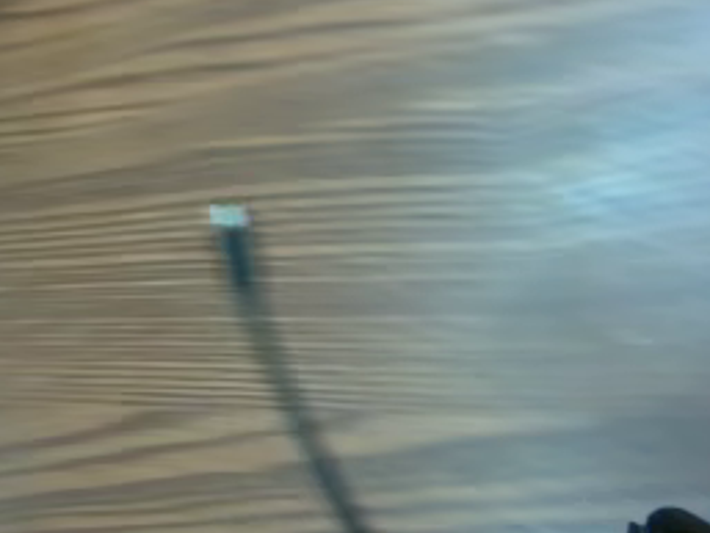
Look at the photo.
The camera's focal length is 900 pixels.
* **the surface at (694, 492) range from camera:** 26 cm
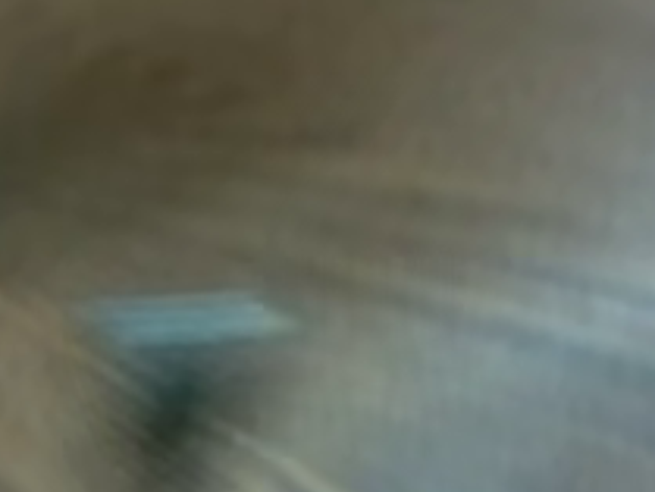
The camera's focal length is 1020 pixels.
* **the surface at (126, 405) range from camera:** 41 cm
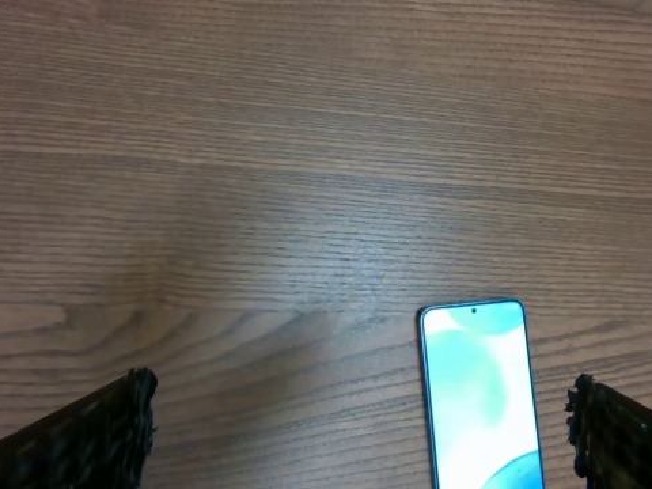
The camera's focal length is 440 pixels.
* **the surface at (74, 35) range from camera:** 28 cm
